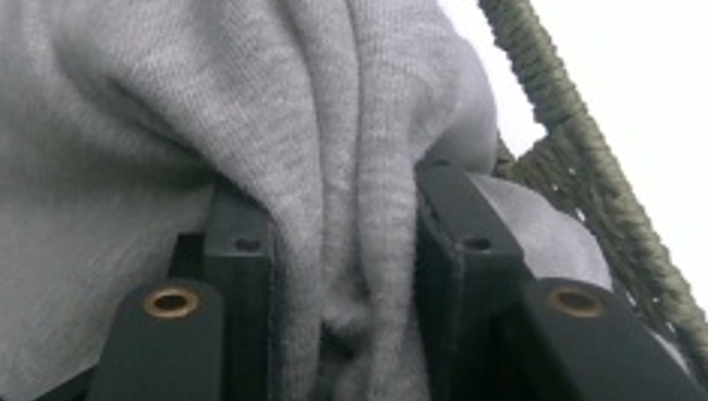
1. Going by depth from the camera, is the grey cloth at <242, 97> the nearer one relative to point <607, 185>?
yep
